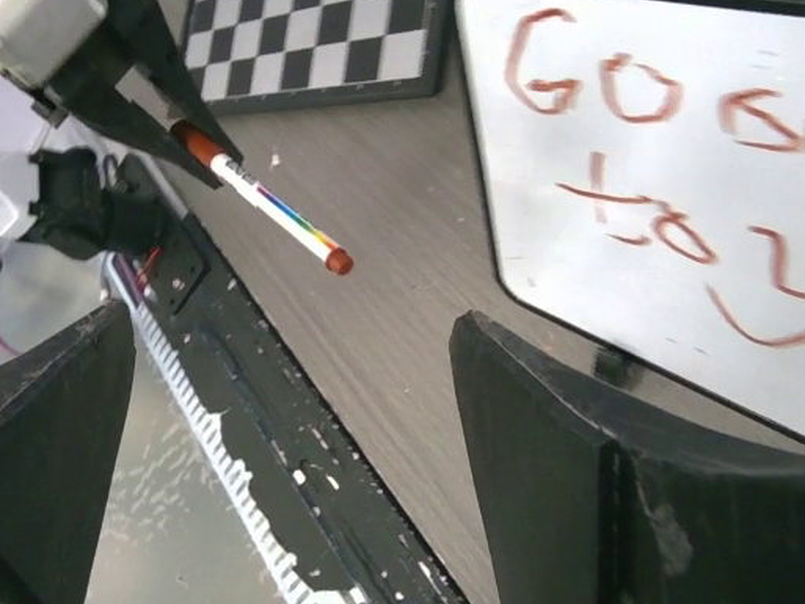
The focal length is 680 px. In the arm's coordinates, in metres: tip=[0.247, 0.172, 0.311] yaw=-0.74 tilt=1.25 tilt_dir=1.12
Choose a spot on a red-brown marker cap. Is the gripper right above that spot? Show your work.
Red-brown marker cap: pixel (200, 145)
Spot straight below the gripper: (653, 380)
Offset right in the picture ≈ -0.150 m
Offset up in the picture ≈ 0.115 m
Picture right, in the arm's axes = (cos(yaw), sin(yaw)) = (cos(-0.74), sin(-0.74)) = (0.738, -0.674)
Picture up, in the arm's axes = (-sin(yaw), cos(yaw)) = (0.674, 0.738)
Move = offset right × picture right + offset up × picture up = -0.150 × (0.738, -0.674) + 0.115 × (0.674, 0.738) = (-0.033, 0.186) m
Goal = tip + move = (0.247, 0.172) + (-0.033, 0.186) = (0.214, 0.358) m
Distance to move = √((-0.033)² + 0.186²) = 0.189 m
Lined up (within 0.02 m)? 0.189 ≥ 0.02, so no
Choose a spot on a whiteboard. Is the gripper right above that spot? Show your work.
Whiteboard: pixel (727, 143)
Spot straight below the gripper: (653, 380)
Offset right in the picture ≈ 0.070 m
Offset up in the picture ≈ 0.073 m
Picture right, in the arm's axes = (cos(yaw), sin(yaw)) = (cos(-0.74), sin(-0.74)) = (0.738, -0.674)
Picture up, in the arm's axes = (-sin(yaw), cos(yaw)) = (0.674, 0.738)
Move = offset right × picture right + offset up × picture up = 0.070 × (0.738, -0.674) + 0.073 × (0.674, 0.738) = (0.101, 0.007) m
Goal = tip + move = (0.247, 0.172) + (0.101, 0.007) = (0.348, 0.179) m
Distance to move = √(0.101² + 0.007²) = 0.101 m
Lined up (within 0.02 m)? 0.101 ≥ 0.02, so no
